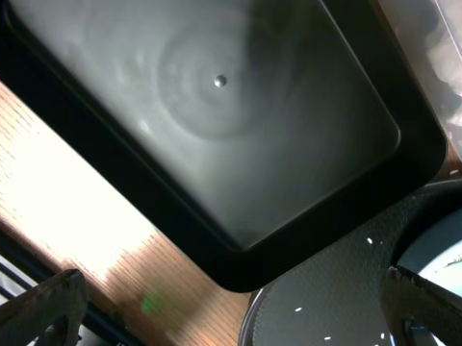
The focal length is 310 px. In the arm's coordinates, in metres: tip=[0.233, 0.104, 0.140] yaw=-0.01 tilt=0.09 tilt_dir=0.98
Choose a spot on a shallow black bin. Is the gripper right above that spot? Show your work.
Shallow black bin: at (212, 114)
Where the gripper would land: (223, 143)
Offset right in the image ≈ -0.007 m
Offset up in the image ≈ 0.022 m
Image right, in the arm's axes = (cos(yaw), sin(yaw)) = (cos(-0.01), sin(-0.01)) = (1.000, -0.010)
Image up, in the arm's axes = (-sin(yaw), cos(yaw)) = (0.010, 1.000)
Move = offset right * image right + offset up * image up = -0.007 * (1.000, -0.010) + 0.022 * (0.010, 1.000) = (-0.007, 0.022) m
Goal = tip + move = (0.233, 0.104) + (-0.007, 0.022) = (0.226, 0.126) m
Distance to move = sqrt((-0.007)^2 + 0.022^2) = 0.023 m
Lined up (within 0.02 m)? 0.023 >= 0.02, so no
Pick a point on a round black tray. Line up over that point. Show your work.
Round black tray: at (328, 298)
Where the gripper would land: (223, 143)
Offset right in the image ≈ 0.100 m
Offset up in the image ≈ -0.152 m
Image right, in the arm's axes = (cos(yaw), sin(yaw)) = (cos(-0.01), sin(-0.01)) = (1.000, -0.010)
Image up, in the arm's axes = (-sin(yaw), cos(yaw)) = (0.010, 1.000)
Move = offset right * image right + offset up * image up = 0.100 * (1.000, -0.010) + (-0.152) * (0.010, 1.000) = (0.098, -0.153) m
Goal = tip + move = (0.233, 0.104) + (0.098, -0.153) = (0.331, -0.049) m
Distance to move = sqrt(0.098^2 + (-0.153)^2) = 0.182 m
Lined up to begin with (within 0.02 m)? 0.182 >= 0.02, so no
